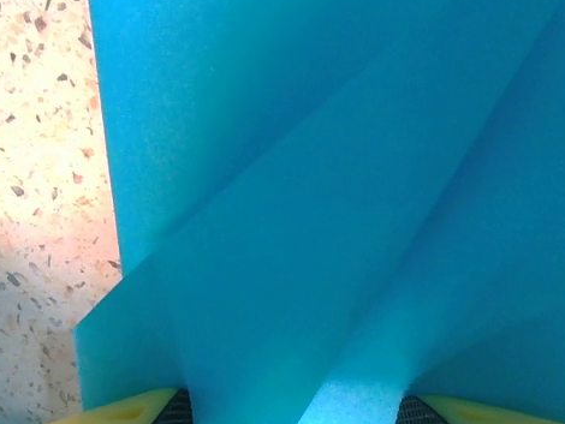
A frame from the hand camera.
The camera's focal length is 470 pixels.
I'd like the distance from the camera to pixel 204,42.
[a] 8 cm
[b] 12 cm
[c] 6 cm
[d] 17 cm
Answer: a
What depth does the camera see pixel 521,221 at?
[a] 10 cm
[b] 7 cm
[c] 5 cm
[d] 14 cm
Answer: b
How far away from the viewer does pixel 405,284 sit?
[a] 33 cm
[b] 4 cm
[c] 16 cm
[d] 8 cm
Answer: d
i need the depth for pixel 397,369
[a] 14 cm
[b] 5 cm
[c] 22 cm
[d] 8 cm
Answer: d
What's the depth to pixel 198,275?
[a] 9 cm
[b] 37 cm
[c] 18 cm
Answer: a
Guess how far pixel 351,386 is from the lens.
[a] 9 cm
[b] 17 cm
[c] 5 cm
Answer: a
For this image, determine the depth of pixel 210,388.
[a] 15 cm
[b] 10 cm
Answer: b
